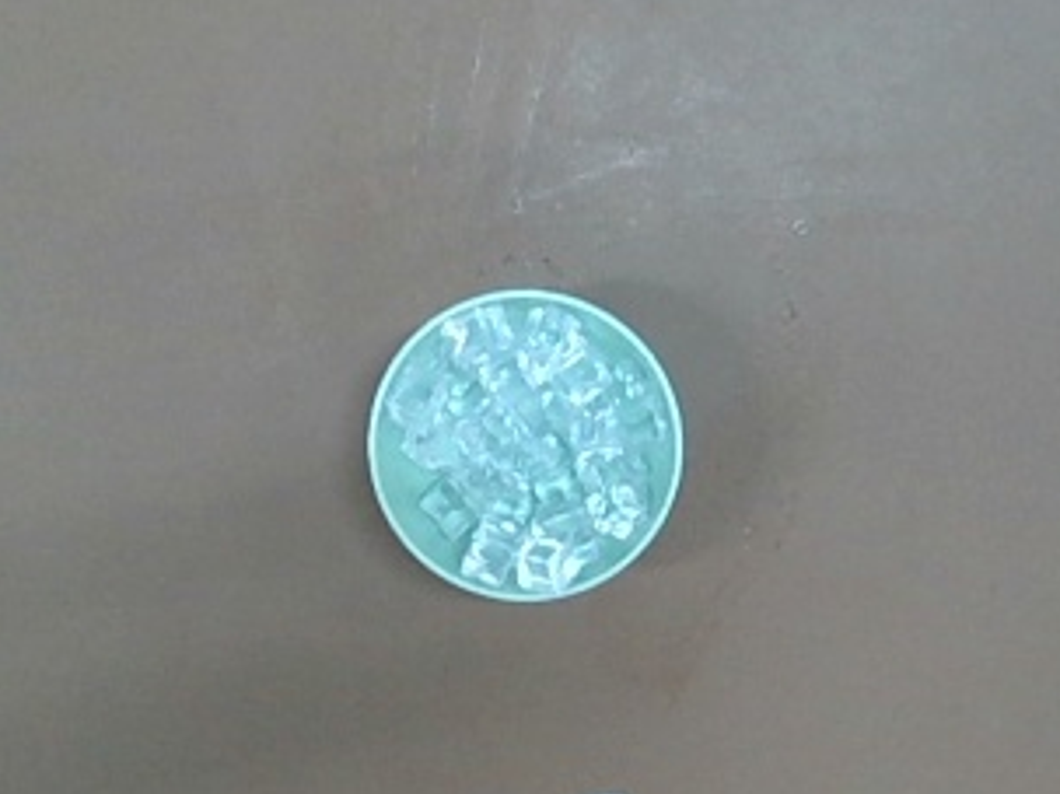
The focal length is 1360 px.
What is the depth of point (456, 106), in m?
0.612
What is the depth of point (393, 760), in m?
0.651
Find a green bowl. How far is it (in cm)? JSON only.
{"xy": [526, 449], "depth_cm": 59.4}
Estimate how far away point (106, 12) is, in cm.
60.7
